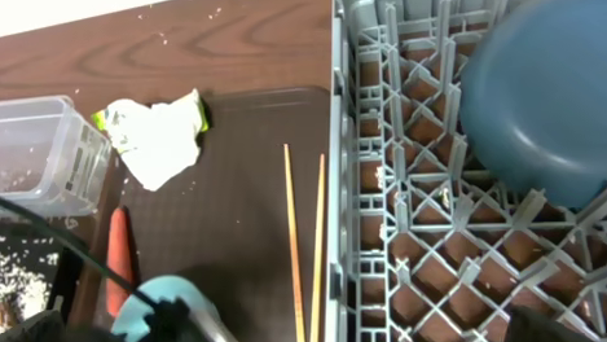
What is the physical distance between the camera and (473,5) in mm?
487

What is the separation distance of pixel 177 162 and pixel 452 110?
32.3 cm

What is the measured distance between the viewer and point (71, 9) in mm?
699

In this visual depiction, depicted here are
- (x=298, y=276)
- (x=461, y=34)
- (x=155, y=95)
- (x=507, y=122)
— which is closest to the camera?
(x=507, y=122)

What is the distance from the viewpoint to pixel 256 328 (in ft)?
1.393

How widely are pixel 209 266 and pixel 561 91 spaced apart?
1.237ft

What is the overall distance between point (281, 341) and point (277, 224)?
0.123m

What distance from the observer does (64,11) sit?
702mm

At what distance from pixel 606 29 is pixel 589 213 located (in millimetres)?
149

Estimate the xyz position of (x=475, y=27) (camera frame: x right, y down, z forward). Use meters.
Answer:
(0.198, -0.164, 0.496)

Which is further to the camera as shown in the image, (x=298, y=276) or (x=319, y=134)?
(x=319, y=134)

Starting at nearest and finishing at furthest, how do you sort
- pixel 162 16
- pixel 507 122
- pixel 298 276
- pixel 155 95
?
pixel 507 122, pixel 298 276, pixel 155 95, pixel 162 16

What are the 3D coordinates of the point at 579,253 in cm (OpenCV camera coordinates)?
(24.4, 7.3, 37.3)

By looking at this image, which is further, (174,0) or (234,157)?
(174,0)

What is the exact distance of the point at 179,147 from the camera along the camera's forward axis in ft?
1.699

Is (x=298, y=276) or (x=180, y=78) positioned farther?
(x=180, y=78)

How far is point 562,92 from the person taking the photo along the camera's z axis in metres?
0.345

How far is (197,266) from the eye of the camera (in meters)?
0.469

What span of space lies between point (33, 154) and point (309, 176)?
0.429m

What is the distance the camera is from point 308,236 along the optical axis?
450 mm

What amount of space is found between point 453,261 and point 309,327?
15.4 centimetres

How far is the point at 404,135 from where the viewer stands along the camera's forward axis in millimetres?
456

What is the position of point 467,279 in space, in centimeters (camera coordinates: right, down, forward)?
(13.4, 8.8, 34.1)
